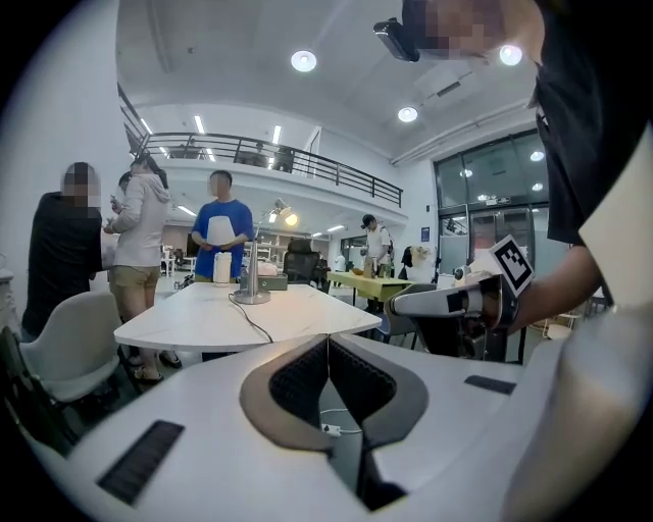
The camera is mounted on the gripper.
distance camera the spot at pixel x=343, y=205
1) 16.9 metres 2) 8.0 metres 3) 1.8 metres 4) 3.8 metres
4)
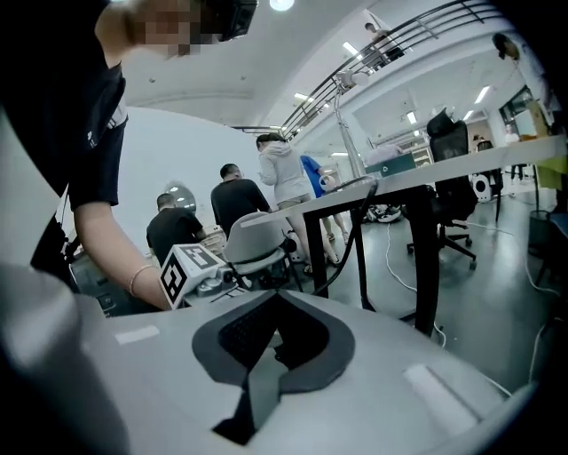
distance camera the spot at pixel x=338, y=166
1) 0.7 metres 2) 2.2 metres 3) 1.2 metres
1)
